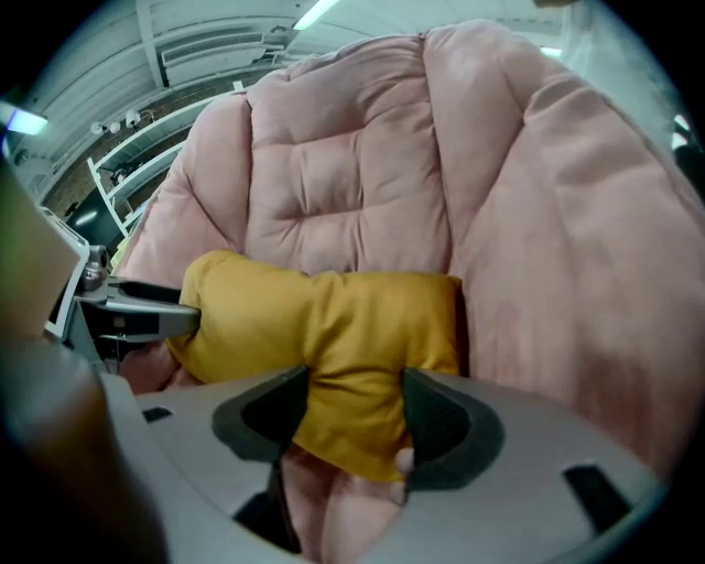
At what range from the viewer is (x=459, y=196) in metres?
0.156

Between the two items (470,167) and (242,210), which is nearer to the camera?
(470,167)

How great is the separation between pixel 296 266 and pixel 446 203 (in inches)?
9.30

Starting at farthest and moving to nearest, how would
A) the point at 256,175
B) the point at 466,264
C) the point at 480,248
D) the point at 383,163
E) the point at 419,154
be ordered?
the point at 256,175 → the point at 383,163 → the point at 419,154 → the point at 466,264 → the point at 480,248

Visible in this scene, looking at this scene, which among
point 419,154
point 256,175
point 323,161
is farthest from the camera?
point 256,175

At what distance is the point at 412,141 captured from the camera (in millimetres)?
178

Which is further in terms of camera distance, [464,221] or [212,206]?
[212,206]

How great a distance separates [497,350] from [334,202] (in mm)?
273

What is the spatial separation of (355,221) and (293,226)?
0.113 m

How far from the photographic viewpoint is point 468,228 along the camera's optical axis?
6.14 inches

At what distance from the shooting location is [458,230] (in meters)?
0.169

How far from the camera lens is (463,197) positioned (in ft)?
0.502

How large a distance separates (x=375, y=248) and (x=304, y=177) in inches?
6.89

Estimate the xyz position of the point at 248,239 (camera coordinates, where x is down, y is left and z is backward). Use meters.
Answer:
(-0.085, 0.201, -0.282)

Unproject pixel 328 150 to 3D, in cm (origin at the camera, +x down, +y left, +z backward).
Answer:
(-22.3, 4.1, -23.2)

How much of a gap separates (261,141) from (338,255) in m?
0.283

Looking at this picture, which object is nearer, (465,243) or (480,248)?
(480,248)

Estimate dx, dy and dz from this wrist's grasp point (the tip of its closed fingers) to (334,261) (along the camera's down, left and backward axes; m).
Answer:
(-0.087, 0.022, -0.141)

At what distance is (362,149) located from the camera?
0.694 ft

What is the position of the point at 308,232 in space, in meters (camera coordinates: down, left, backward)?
(-0.086, 0.075, -0.269)

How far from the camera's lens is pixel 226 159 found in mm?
229

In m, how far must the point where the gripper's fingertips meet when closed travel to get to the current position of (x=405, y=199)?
0.196

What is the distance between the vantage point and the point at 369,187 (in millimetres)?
219

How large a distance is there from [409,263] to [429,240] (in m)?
0.037

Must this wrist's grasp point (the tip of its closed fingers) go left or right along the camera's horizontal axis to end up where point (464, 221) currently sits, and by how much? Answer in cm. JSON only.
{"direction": "right", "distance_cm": 13.1}

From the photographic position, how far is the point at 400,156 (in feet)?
0.615
